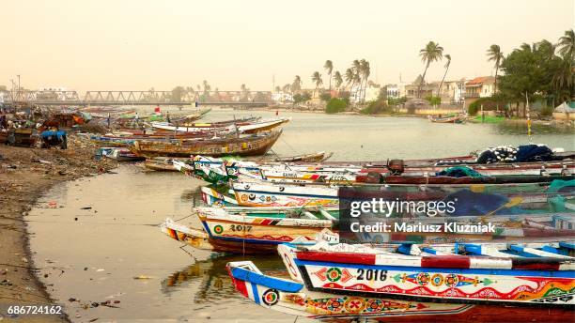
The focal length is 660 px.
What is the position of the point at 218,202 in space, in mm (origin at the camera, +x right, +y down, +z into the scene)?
(-1790, 1060, 17234)

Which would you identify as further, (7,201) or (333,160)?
(333,160)

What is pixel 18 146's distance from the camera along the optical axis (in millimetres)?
31453

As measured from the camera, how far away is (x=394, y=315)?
9.05 m

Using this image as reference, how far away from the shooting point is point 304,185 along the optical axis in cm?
1639

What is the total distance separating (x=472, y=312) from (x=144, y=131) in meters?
39.5

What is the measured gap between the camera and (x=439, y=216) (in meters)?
10.0

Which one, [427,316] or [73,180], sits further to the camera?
[73,180]

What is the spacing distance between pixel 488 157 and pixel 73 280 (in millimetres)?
13905

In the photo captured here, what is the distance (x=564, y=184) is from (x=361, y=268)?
4943 millimetres

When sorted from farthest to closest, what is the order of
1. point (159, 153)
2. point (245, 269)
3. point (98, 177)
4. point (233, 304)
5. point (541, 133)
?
point (541, 133)
point (159, 153)
point (98, 177)
point (233, 304)
point (245, 269)

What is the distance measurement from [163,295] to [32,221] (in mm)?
6938

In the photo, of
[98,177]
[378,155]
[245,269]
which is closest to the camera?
[245,269]

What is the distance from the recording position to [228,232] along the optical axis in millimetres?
13484

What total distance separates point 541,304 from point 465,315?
3.25ft

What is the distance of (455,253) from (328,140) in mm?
54523

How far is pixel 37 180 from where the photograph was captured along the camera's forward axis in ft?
76.1

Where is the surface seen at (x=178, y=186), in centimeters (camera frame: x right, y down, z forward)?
(-440, 100, 2673)

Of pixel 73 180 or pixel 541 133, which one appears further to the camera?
pixel 541 133

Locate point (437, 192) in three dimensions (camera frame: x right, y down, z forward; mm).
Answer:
(2349, 493, 10422)

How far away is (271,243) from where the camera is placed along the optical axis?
44.0 feet

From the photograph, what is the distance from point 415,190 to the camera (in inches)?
417

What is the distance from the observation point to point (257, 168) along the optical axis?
22.3 meters
